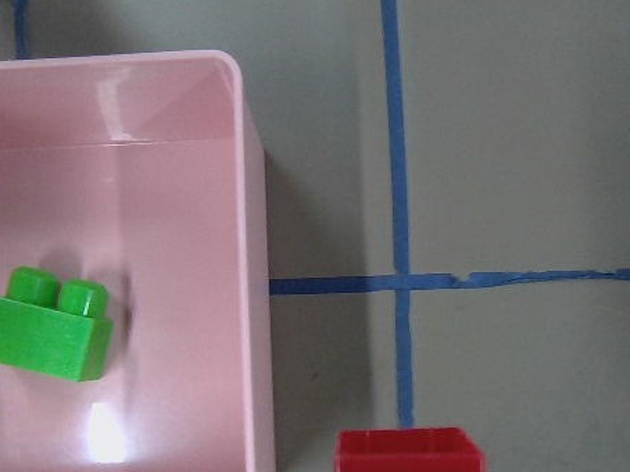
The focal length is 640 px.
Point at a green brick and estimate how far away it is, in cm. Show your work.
Pixel: (42, 332)
Opposite edges: (38, 370), (58, 284)
Span in pixels = √((58 − 38)² + (370 − 284)²) = 88 px
Actual span ≈ 5.4 cm
Distance = focal length × actual span ÷ span in pixels = 640 × 5.4 ÷ 88 = 39.3 cm
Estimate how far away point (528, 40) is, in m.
0.40
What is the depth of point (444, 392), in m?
0.39
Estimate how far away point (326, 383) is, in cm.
39.5
